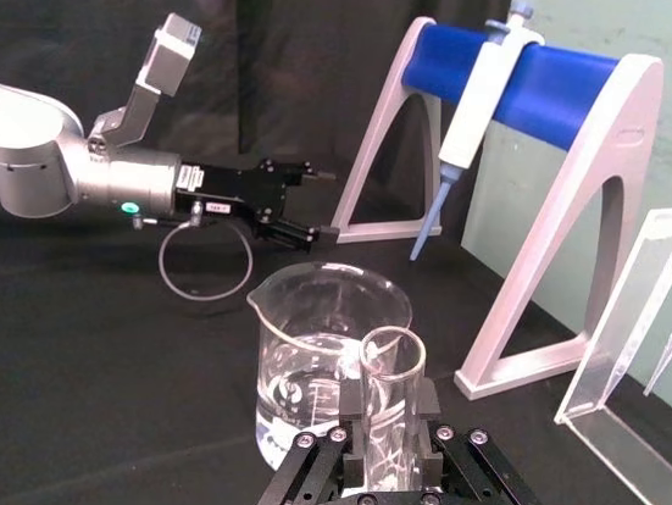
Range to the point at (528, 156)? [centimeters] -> approximately 86.2cm
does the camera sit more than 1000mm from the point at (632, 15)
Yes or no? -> no
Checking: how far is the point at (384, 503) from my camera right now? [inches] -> approximately 4.0in
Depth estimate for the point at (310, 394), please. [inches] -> approximately 10.6in
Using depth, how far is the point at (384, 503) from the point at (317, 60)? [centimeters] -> approximately 83.3cm
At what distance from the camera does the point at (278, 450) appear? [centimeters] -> approximately 30.3cm
